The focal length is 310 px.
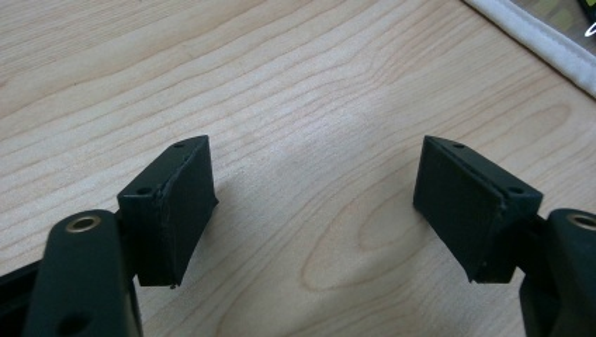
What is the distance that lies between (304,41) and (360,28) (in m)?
0.03

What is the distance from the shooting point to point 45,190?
0.11 m

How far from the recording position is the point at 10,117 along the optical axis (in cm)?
11.9

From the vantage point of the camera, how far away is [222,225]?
104 millimetres

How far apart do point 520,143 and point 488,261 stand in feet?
0.23

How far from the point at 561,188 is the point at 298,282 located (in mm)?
102

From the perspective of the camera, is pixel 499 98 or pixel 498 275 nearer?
pixel 498 275

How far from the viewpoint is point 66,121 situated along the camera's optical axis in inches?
4.68

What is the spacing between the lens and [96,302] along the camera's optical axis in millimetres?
50

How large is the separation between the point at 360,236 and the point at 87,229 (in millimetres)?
77

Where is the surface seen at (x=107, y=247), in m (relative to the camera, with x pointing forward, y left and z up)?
(0.061, 0.038, -0.016)

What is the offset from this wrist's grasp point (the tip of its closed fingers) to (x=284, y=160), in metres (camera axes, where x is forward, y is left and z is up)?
(0.006, 0.010, -0.002)

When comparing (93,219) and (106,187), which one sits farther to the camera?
(106,187)

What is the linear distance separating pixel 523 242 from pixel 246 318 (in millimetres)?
76

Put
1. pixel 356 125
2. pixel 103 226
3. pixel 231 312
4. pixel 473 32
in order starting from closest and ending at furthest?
pixel 103 226 → pixel 231 312 → pixel 356 125 → pixel 473 32

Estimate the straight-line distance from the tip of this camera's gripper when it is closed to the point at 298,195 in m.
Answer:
0.01

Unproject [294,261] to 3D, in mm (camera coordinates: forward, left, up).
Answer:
(99, 1, -30)

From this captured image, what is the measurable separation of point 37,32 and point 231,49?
0.09 m

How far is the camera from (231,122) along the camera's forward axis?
0.12 meters

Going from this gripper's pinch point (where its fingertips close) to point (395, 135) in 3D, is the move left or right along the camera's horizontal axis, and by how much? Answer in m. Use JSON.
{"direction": "right", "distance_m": 0.033}

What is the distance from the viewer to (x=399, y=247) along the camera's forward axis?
0.10 m

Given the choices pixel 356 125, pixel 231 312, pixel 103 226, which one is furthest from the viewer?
pixel 356 125

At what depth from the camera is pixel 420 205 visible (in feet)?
0.34

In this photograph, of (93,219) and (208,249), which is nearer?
(93,219)

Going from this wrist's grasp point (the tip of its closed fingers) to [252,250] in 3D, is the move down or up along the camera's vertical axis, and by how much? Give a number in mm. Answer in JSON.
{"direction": "down", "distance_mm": 32}

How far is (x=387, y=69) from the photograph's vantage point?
13.3 centimetres

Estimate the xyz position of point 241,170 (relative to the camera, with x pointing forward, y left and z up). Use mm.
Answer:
(112, 21, -1)
